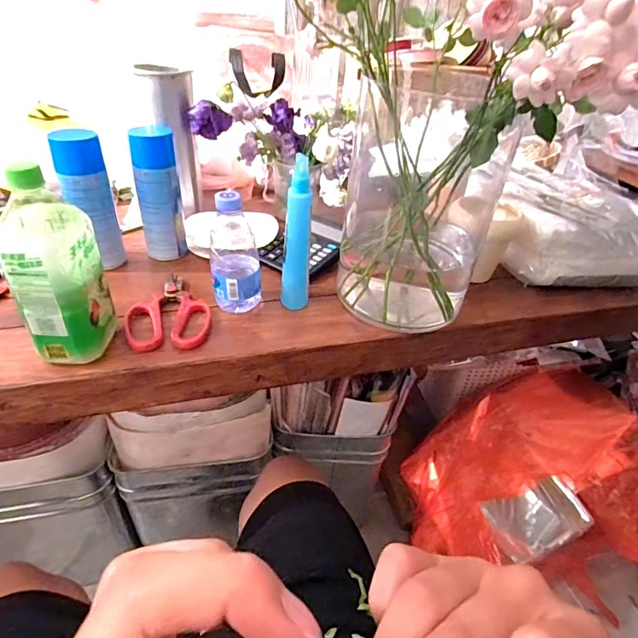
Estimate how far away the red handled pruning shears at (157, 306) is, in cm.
58.7
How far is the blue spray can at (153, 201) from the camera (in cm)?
67.3
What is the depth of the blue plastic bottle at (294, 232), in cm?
56.5
